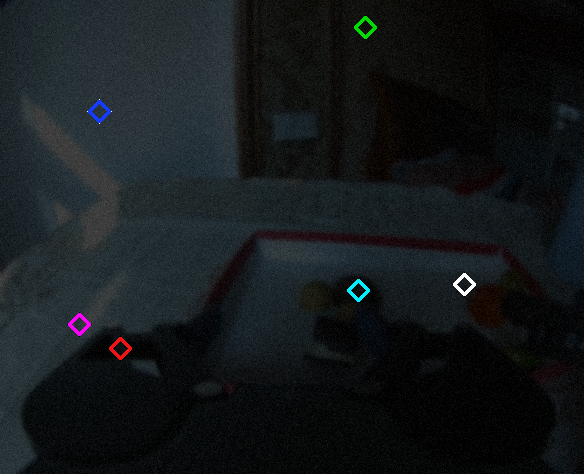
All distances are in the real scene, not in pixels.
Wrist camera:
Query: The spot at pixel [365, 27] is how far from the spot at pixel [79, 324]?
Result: About 1.371 m
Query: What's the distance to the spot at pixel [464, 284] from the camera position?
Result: About 0.259 m
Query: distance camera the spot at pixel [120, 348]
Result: About 0.075 m
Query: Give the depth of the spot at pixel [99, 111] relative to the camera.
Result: About 0.568 m
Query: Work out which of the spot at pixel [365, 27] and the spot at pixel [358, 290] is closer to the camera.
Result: The spot at pixel [358, 290]
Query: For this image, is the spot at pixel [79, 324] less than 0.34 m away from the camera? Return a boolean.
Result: True
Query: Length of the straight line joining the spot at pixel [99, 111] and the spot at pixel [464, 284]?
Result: About 0.899 m
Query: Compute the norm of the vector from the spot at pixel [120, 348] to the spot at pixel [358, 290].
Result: About 0.192 m
